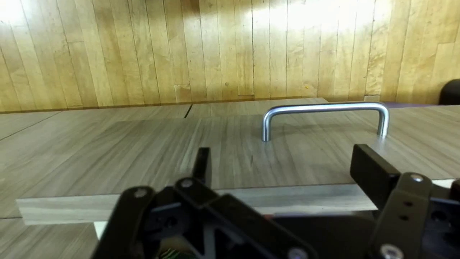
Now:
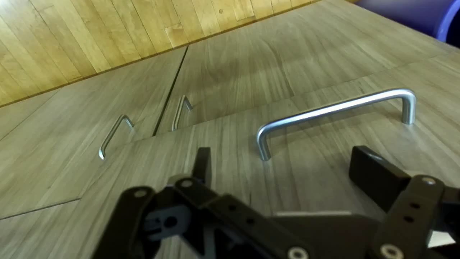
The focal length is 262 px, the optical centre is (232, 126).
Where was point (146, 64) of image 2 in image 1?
[150, 110]
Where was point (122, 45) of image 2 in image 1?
[132, 88]
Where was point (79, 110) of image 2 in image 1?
[79, 136]
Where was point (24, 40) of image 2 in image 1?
[43, 61]
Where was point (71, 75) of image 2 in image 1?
[72, 102]
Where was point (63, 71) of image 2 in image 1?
[67, 97]
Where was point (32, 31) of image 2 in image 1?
[54, 57]
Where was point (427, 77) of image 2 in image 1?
hidden
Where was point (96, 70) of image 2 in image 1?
[98, 104]
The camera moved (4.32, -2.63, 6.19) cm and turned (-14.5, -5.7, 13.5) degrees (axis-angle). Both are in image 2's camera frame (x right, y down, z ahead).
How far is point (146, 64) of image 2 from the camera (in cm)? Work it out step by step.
Match in image 1: (150, 110)
Lens distortion: small
Without the rotation = (150, 110) rotated by (14.5, 5.7, -13.5) degrees = (166, 60)
Shift in x = 166 - 146 = 20 px
Pixels from centre = 166 - 232 = -66 px
Depth = (focal length * move right - pixels from centre * move ahead) / shift = (262 * 4.32 - (-66) * 6.19) / 20 = (1131.84 - (-408.54)) / 20 = 1540.38 / 20 = 77.0 cm
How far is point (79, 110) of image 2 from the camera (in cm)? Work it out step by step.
Match in image 1: (79, 136)
Lens distortion: small
Without the rotation = (79, 136) rotated by (14.5, 5.7, -13.5) degrees = (110, 102)
Shift in x = 110 - 79 = 31 px
Pixels from centre = 110 - 232 = -122 px
Depth = (focal length * move right - pixels from centre * move ahead) / shift = (262 * 4.32 - (-122) * 6.19) / 31 = (1131.84 - (-755.18)) / 31 = 1887.02 / 31 = 60.9 cm
